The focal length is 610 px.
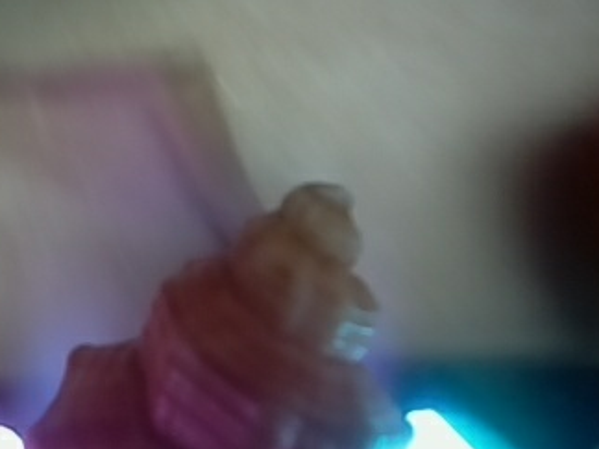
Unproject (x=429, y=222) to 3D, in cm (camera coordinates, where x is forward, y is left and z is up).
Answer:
(9.7, -2.0, 0.0)

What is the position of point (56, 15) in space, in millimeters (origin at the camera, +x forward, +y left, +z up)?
(87, 36, 32)

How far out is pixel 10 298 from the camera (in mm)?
85

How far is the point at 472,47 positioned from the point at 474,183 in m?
0.02

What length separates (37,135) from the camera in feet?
0.28

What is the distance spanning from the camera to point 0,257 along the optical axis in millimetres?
85

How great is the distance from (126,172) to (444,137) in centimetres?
4.9

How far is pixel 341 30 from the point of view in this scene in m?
0.09

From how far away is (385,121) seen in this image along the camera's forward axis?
0.315 feet

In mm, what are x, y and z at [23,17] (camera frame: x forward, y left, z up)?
(86, 41, 32)

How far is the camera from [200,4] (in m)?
0.09

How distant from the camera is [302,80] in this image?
0.09m

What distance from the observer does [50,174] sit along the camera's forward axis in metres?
0.09

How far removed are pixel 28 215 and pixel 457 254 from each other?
0.214 feet

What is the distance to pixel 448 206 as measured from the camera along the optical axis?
0.10 metres
